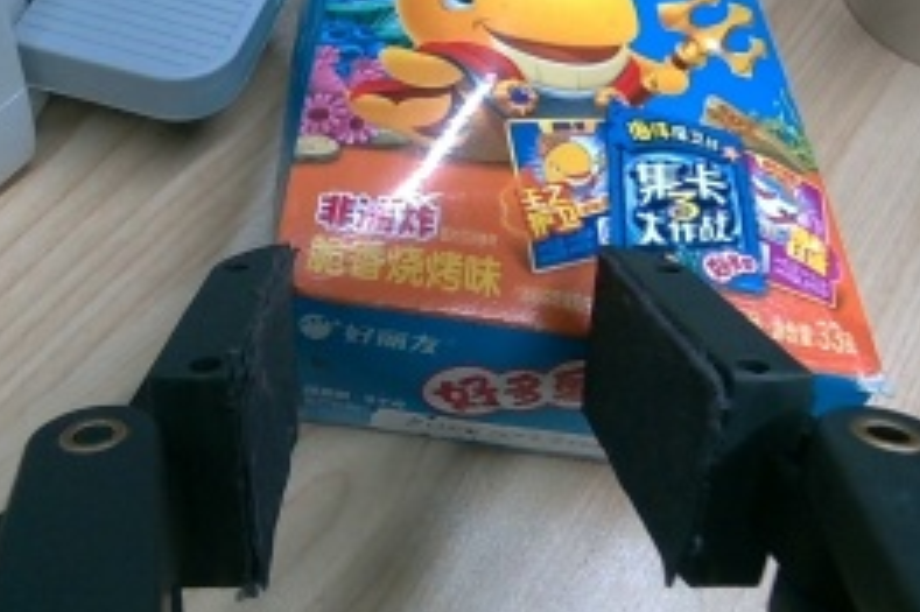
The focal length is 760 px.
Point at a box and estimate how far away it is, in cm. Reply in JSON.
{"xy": [543, 106], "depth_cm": 13.4}
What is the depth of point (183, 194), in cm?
15.5
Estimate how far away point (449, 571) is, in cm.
13.0
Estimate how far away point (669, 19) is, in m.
0.154
